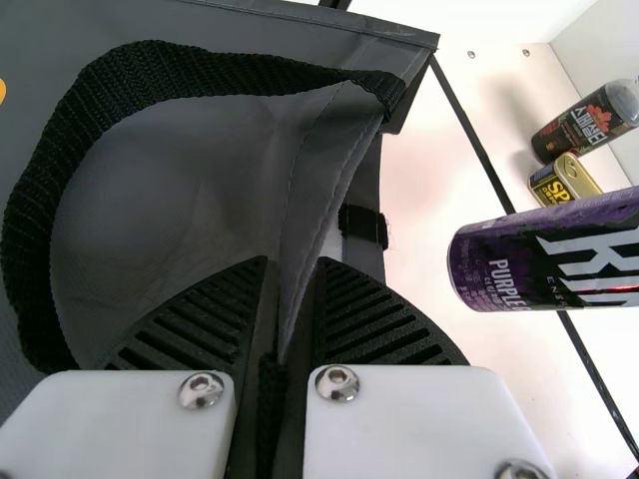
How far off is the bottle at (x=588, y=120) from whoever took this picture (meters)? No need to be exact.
Looks like 0.49m.
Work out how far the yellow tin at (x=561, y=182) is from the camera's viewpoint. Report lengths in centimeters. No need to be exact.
Roughly 49cm.
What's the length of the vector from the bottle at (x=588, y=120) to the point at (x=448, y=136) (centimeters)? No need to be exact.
Just about 18cm.
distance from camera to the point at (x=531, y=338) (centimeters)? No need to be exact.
Roughly 44cm.
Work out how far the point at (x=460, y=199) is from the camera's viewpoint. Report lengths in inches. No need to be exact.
Estimated at 19in.
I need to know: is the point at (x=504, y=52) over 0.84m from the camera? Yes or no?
No
